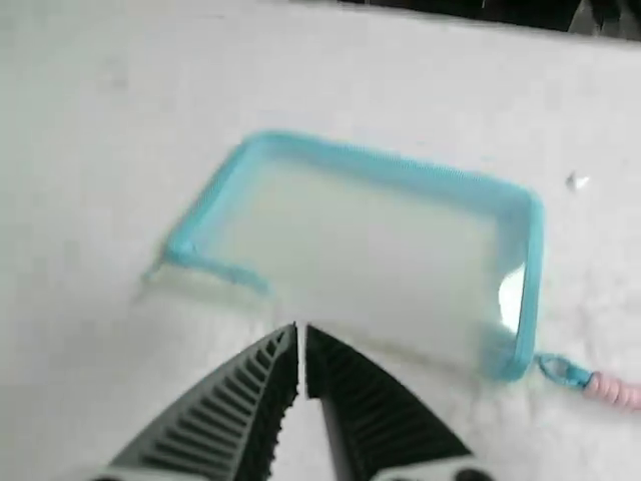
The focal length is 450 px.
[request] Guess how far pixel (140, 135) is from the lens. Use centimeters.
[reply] 28.1 cm.
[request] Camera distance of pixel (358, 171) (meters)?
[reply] 0.278 m.
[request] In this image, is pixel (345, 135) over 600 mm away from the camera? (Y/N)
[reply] N.
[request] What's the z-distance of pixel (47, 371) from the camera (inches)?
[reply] 9.3 in.
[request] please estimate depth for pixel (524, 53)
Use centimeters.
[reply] 30.7 cm.
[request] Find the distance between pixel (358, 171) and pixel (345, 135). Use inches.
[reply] 1.0 in.
